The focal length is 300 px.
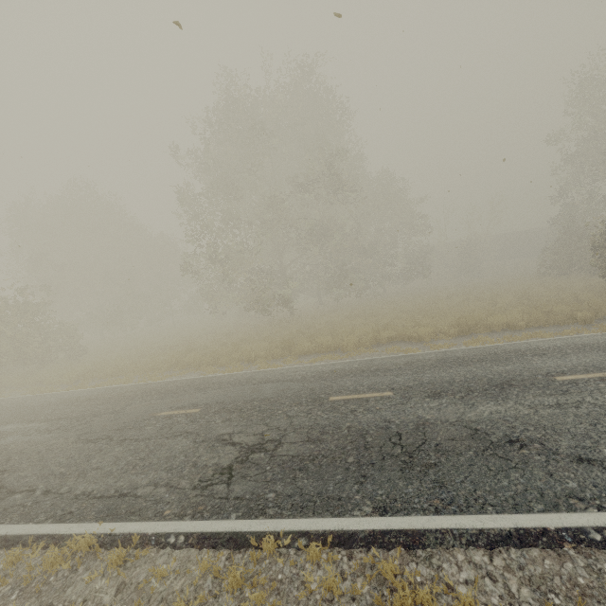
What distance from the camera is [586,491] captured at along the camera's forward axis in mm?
3693

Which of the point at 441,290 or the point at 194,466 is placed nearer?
the point at 194,466

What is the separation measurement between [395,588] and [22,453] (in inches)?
340

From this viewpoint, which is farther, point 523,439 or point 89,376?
point 89,376

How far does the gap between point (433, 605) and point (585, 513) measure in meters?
2.10

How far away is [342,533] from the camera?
3.71 meters

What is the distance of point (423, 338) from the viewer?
12461mm

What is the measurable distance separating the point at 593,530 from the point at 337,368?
23.0ft

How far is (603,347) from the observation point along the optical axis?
812cm

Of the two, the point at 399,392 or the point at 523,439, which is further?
the point at 399,392

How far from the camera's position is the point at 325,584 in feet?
10.4

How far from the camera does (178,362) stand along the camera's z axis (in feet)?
48.8

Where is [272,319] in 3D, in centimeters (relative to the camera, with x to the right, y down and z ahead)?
(-251, 135, 2467)

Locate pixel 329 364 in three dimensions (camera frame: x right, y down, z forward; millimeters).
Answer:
(963, 2179, 10812)

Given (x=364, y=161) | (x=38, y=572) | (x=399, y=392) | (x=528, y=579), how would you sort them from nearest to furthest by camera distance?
(x=528, y=579), (x=38, y=572), (x=399, y=392), (x=364, y=161)

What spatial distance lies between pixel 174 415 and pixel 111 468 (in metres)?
2.12

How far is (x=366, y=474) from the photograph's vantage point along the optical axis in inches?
180

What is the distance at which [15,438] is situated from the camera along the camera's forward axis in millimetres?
8102

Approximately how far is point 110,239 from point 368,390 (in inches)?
1233

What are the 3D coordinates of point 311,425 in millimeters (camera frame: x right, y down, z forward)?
(186, 2536, 6266)

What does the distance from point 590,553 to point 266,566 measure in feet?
11.3

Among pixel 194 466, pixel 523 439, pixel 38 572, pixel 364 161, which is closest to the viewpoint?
pixel 38 572

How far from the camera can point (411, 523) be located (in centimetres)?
367
